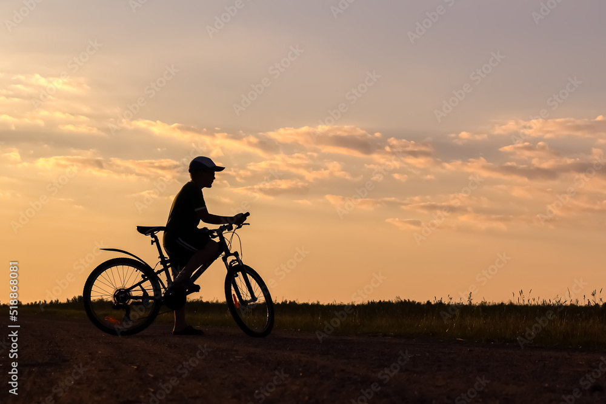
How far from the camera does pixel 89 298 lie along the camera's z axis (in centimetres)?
1781

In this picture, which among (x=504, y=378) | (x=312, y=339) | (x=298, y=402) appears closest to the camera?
(x=298, y=402)

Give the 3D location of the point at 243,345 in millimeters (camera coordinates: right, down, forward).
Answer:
(-737, 1772, 15500)

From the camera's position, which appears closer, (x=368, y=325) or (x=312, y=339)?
(x=312, y=339)

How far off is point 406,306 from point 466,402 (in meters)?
35.1

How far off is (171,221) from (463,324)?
7.77m

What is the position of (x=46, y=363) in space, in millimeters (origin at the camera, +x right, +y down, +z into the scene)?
(-2796, 1756, 13687)

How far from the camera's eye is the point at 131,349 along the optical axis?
15047 millimetres

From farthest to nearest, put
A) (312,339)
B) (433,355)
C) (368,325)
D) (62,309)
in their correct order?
(62,309), (368,325), (312,339), (433,355)

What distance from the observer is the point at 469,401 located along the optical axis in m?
9.51

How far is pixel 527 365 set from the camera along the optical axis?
1275 centimetres

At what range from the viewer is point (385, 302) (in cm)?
5128

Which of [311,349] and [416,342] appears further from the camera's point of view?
[416,342]

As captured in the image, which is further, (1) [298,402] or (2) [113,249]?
(2) [113,249]

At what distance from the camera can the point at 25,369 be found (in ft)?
42.5

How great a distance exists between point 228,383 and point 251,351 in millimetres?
3472

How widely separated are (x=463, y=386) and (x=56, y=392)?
135 inches

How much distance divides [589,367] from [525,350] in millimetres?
4248

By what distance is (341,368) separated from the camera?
1167 centimetres

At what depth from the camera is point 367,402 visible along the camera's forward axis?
9.39m

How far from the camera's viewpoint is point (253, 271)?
760 inches

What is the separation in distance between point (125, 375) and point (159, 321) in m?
18.9

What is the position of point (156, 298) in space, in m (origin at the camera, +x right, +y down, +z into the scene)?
(-2.16, 1.42, 18.42)
